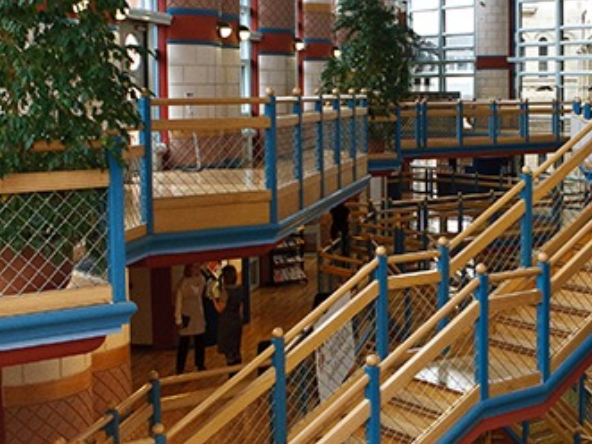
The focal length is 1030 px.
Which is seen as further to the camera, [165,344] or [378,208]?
[378,208]

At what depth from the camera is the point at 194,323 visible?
13.8 meters

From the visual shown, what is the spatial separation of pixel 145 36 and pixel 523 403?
900 cm

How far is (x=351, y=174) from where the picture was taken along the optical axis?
1367 centimetres

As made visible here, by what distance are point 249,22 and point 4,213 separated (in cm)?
1605

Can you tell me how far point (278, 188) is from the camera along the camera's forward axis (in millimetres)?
10168

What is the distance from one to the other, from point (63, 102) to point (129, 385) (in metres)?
6.64

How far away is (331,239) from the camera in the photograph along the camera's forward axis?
22427 millimetres

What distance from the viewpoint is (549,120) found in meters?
23.6

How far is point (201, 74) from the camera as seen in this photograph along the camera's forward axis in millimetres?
16001

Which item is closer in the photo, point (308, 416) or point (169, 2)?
point (308, 416)

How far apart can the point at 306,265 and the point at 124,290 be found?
51.1 feet

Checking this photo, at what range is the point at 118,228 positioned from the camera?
698cm

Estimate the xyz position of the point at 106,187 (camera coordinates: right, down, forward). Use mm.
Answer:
(-1200, -232, 6957)

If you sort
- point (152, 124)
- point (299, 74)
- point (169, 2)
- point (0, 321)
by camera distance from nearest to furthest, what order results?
point (0, 321) → point (152, 124) → point (169, 2) → point (299, 74)

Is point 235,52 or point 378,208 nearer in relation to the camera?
point 235,52

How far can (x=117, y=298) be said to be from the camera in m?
7.02

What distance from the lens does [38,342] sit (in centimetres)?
682

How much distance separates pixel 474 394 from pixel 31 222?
357 cm

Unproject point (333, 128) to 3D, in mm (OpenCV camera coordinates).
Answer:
(460, -1134, 12468)

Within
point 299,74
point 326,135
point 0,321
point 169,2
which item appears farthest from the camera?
point 299,74

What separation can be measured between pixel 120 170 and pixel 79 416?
17.4 feet

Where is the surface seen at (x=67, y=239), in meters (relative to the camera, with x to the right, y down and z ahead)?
(-1.43, 0.10, 6.91)
